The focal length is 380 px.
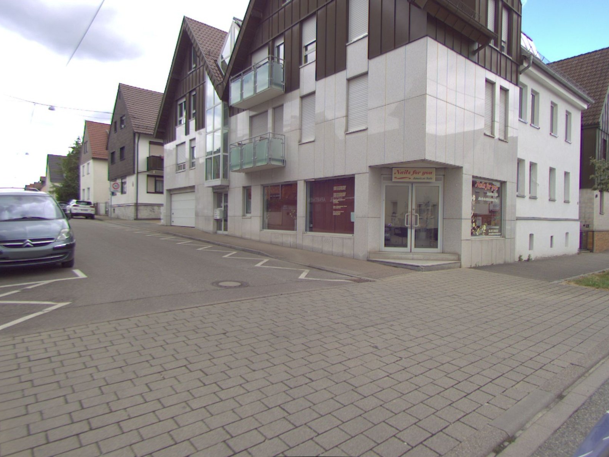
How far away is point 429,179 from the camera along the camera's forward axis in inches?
466

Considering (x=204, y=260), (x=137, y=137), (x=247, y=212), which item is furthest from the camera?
(x=137, y=137)

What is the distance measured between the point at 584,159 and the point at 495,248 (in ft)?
42.4

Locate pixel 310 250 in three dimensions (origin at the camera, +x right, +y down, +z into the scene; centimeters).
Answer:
(23, 75, 1336)

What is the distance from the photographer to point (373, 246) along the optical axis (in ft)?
38.7

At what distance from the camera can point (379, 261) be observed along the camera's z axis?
11.2 meters

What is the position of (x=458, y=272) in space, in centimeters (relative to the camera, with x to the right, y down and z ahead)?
(407, 112, 988)

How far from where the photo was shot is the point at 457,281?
8.69 metres

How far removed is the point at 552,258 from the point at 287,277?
12.3 meters

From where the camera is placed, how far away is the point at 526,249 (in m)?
14.3

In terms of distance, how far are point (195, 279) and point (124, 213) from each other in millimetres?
29911

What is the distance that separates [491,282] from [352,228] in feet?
16.5

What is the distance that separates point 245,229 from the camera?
17.4m

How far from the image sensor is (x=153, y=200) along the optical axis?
108ft

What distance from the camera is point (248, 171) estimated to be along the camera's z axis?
17.2 m

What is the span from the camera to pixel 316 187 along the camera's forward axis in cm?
1414

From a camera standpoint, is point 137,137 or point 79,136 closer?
point 137,137

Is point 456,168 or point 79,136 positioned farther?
point 79,136

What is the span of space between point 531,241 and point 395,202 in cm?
580

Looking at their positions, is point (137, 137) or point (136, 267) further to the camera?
point (137, 137)

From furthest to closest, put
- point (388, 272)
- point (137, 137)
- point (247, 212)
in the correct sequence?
1. point (137, 137)
2. point (247, 212)
3. point (388, 272)

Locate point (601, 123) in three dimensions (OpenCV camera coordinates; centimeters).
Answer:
(1604, -547, 1989)

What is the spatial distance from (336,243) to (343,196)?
162 cm
